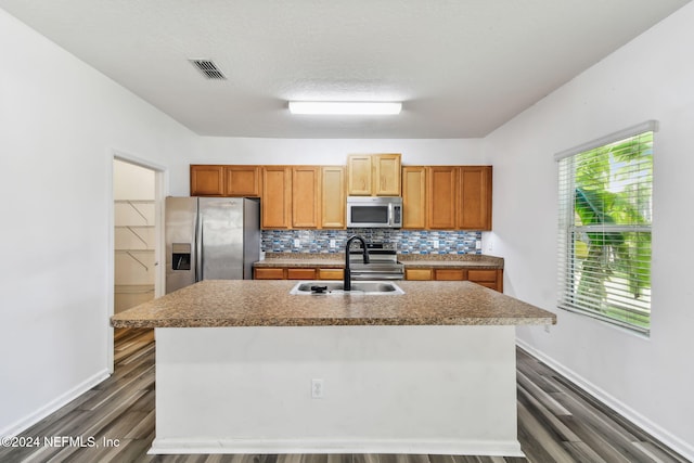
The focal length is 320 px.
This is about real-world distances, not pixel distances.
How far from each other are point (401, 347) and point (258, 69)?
2.32 metres

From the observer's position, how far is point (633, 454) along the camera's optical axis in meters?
1.80

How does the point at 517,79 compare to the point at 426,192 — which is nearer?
the point at 517,79

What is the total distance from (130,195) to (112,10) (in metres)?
2.93

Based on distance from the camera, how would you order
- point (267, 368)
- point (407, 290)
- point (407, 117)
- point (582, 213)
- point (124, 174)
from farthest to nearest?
point (124, 174)
point (407, 117)
point (582, 213)
point (407, 290)
point (267, 368)

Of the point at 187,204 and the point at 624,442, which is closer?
the point at 624,442

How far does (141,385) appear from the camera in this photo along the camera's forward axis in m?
2.59

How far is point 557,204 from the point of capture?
2918mm

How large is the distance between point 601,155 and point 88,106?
13.3 ft

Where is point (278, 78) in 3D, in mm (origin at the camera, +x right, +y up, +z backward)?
(-582, 1292, -2707)

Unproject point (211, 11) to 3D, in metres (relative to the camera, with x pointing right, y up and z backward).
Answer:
(-0.80, 1.30, -1.89)

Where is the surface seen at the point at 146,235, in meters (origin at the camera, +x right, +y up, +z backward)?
(-2.64, -0.06, -4.22)

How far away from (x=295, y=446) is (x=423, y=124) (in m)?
3.43

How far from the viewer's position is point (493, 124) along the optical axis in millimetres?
3877

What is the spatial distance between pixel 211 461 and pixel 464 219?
373 centimetres

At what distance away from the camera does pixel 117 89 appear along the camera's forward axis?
9.42ft

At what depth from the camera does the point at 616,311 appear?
2.31 meters

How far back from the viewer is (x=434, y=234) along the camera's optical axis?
14.9 feet

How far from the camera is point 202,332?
1.78 m

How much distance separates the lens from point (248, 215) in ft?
12.8

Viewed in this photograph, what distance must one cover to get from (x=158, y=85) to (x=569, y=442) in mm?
4052

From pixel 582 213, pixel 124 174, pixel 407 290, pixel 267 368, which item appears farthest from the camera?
pixel 124 174

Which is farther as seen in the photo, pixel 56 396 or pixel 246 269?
pixel 246 269
